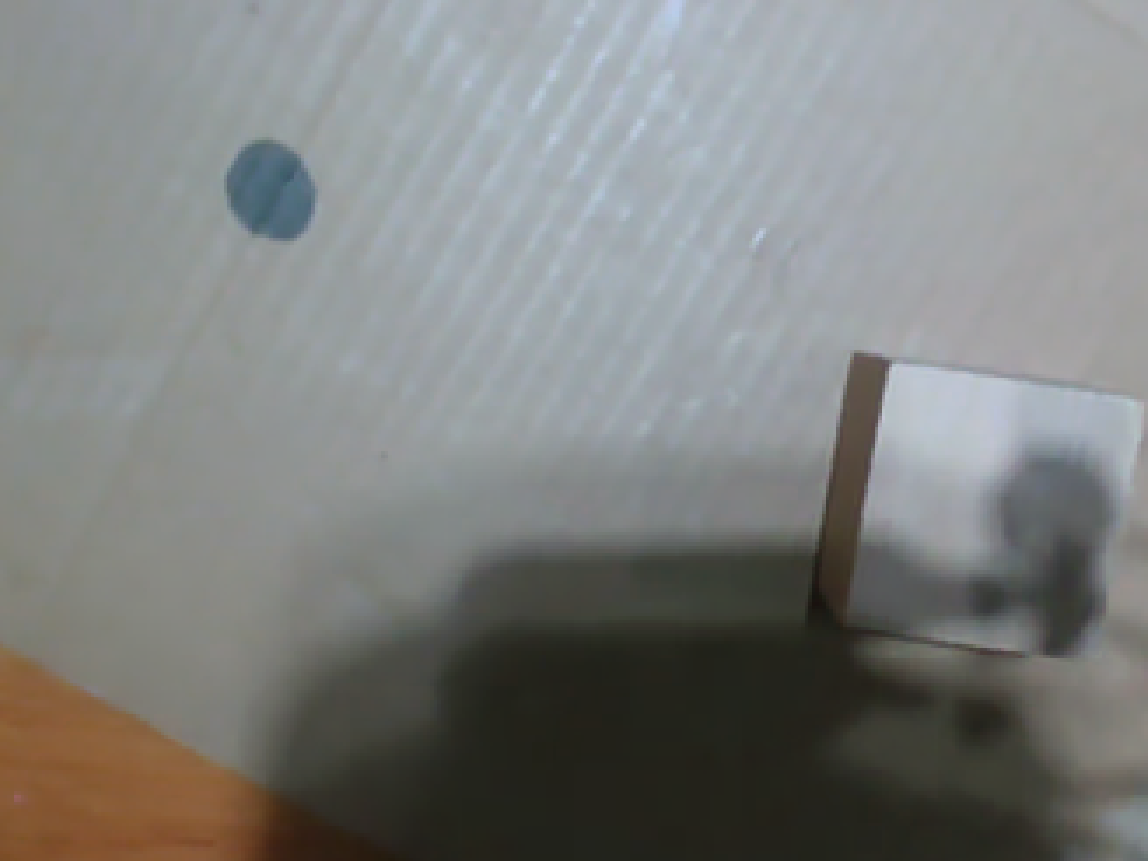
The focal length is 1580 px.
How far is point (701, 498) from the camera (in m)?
0.405
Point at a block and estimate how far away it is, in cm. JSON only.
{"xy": [985, 460], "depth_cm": 34.9}
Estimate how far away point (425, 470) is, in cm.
39.9
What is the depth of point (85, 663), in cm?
40.3
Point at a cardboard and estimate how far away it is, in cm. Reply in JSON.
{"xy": [372, 477], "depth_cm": 39.8}
